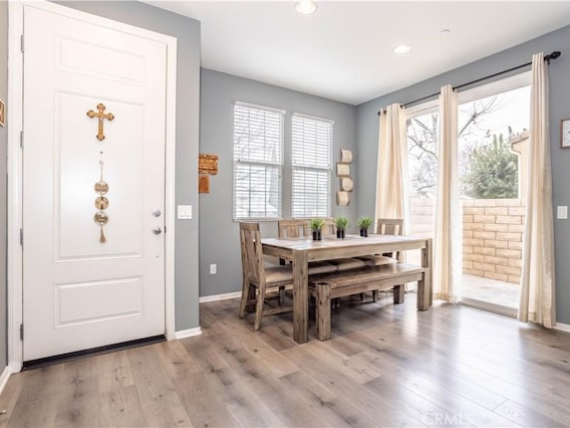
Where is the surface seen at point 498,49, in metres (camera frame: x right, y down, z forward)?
(2.24, -1.72, 3.27)

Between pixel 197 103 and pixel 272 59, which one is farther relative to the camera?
pixel 272 59

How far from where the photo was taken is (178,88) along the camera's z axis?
2730mm

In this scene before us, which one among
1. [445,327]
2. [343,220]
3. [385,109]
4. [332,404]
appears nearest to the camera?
[332,404]

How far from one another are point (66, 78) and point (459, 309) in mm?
4167

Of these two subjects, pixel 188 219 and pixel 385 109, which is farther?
pixel 385 109

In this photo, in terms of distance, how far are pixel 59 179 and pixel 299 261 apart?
6.16 feet

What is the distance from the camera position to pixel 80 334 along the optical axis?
93.4 inches

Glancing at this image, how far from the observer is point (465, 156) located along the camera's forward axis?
3.78 meters

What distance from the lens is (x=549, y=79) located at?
9.63 ft

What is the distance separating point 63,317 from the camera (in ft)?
7.62

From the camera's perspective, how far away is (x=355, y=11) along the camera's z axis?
268 cm

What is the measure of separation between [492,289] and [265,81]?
3905 mm

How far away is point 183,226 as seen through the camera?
2760 mm

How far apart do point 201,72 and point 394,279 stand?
325cm

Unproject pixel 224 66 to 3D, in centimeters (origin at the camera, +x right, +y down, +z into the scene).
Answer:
(-72, -175, 381)

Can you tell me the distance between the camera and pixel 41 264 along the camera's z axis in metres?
2.26

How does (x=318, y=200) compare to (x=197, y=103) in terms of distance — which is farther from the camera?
(x=318, y=200)

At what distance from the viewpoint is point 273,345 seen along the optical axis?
256 centimetres

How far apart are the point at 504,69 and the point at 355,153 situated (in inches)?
89.3

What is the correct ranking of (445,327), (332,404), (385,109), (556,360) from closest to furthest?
(332,404), (556,360), (445,327), (385,109)

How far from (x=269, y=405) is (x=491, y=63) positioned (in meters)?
3.93

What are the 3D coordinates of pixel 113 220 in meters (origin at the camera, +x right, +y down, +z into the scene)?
(-1.32, 0.05, 2.48)
